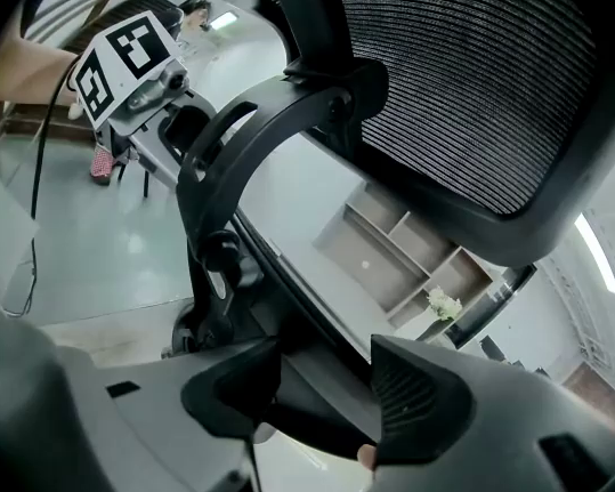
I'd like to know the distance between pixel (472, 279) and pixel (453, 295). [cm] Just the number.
13.8
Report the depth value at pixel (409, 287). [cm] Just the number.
85.8
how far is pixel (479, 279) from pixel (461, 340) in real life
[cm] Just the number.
366.1
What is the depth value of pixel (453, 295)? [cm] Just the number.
73.3
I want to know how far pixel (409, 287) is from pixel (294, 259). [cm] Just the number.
65.1
